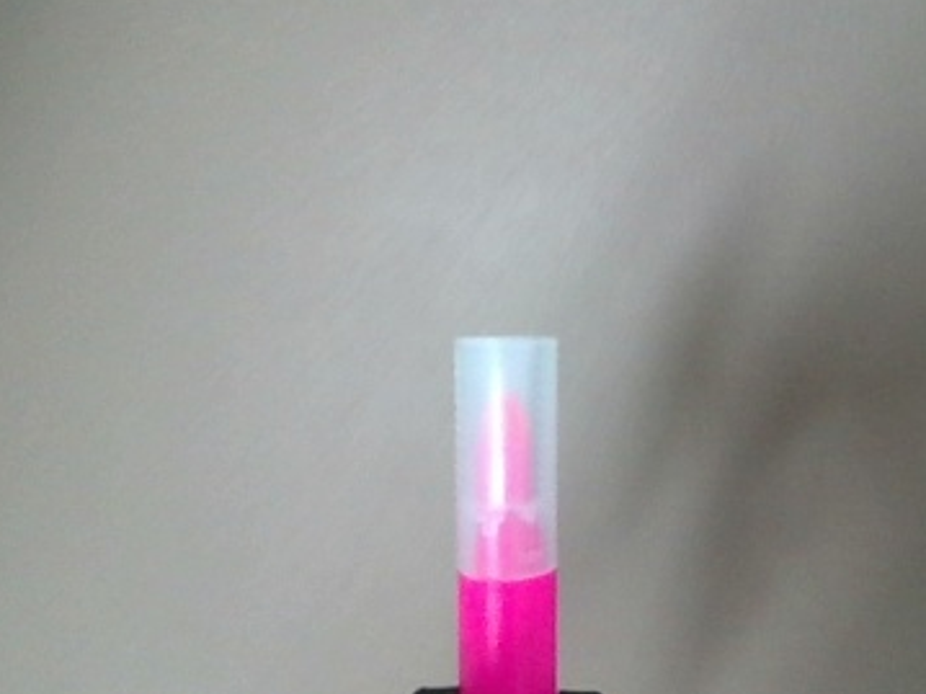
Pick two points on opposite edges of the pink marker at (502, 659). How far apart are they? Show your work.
Real size ≈ 1.4 cm
Edge pixels: (460, 659), (555, 659)
Size in pixels = 555 − 460 = 95 px
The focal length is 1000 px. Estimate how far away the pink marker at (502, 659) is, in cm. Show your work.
Distance from the camera = focal length × real size / size in pixels = 1000 × 1.4 / 95 = 14.7 cm
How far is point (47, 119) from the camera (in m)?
0.318
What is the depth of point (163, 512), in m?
0.334
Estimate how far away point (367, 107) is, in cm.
30.9
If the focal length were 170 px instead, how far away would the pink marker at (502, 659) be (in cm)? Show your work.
Distance from the camera = focal length × real size / size in pixels = 170 × 1.4 / 95 = 2.5 cm
